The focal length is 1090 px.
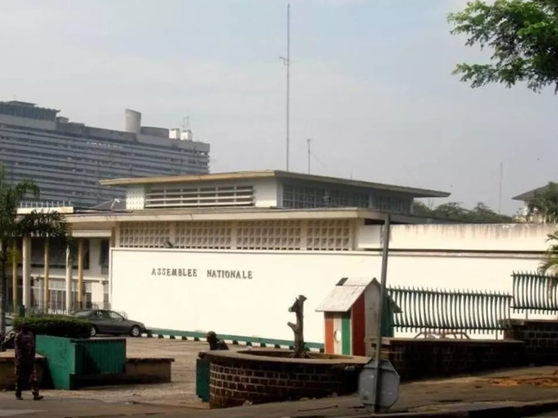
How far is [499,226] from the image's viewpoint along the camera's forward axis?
35809 mm

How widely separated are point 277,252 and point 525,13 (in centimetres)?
2489

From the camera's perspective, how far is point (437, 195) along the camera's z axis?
57.4m

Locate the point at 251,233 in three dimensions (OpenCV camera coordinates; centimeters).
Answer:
(-112, 98, 4458)

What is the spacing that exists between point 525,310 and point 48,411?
10.6 metres

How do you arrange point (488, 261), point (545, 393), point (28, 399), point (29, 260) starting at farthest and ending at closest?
point (29, 260), point (488, 261), point (28, 399), point (545, 393)

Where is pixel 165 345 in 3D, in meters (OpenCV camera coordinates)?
(-4.28, 5.16, 41.20)

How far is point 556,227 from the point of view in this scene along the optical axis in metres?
34.0

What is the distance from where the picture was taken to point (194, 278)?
46.4 meters

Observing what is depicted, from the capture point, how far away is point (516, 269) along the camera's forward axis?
34.9m

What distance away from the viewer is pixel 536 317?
24.0 metres

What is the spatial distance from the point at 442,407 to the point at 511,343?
253 inches

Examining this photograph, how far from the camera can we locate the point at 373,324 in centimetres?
2188

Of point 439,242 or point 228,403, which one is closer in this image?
point 228,403

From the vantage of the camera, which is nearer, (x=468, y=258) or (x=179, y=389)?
(x=179, y=389)

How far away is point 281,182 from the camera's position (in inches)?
1905

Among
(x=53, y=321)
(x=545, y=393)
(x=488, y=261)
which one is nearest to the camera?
(x=545, y=393)

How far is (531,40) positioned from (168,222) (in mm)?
31603

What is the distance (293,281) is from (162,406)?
73.1ft

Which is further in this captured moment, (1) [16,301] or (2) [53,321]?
(1) [16,301]

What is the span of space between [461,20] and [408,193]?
120 ft

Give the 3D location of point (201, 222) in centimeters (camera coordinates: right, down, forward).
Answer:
(-330, 59, 4687)

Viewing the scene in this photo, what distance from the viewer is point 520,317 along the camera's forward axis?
79.8 ft
